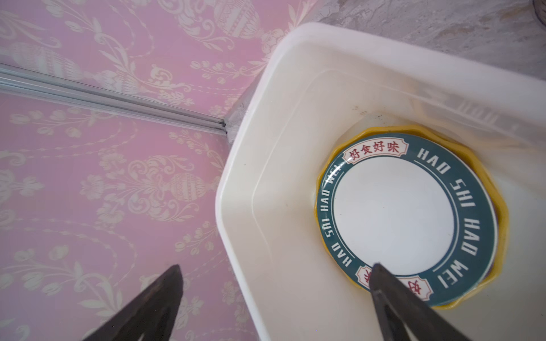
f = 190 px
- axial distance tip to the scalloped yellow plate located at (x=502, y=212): 6.5 centimeters
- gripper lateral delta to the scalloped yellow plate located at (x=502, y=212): 19.5 centimeters to the right
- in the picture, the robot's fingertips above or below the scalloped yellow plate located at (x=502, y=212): below
